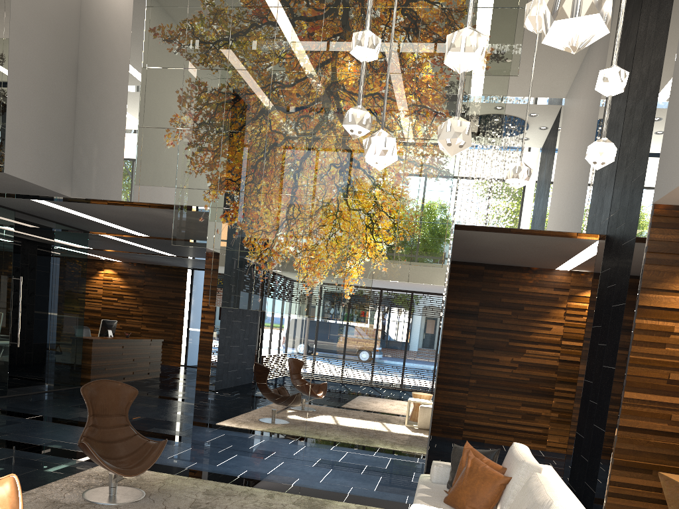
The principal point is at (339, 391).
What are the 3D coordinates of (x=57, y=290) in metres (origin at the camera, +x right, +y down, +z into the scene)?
(-4.70, -1.69, 9.53)

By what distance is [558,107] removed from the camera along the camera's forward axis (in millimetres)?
5819

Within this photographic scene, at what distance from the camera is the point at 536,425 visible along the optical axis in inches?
352

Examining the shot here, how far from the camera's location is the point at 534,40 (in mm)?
5807

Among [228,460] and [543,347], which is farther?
[543,347]

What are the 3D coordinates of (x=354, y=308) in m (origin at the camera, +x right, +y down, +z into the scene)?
(0.17, -0.93, 6.40)

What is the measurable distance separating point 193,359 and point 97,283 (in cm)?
358

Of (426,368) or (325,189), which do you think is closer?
(325,189)

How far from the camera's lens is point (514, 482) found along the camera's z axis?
3669 millimetres

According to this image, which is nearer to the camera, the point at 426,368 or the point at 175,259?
the point at 426,368

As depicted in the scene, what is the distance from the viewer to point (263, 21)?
540 centimetres

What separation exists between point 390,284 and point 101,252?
33.7 feet

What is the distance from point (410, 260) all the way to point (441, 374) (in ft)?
13.3

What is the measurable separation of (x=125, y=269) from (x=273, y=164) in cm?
1226

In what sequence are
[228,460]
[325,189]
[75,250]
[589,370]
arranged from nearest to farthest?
[325,189] < [589,370] < [228,460] < [75,250]

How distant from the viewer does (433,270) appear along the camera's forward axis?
620cm

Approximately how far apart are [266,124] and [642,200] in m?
3.44

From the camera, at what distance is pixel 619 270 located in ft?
17.0

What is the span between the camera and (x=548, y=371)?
8.86 metres

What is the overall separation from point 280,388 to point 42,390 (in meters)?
5.09

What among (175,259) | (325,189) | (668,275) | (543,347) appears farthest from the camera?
(175,259)

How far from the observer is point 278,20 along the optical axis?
537 cm

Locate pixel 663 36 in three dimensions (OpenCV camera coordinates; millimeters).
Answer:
(2702, -2962, 4769)
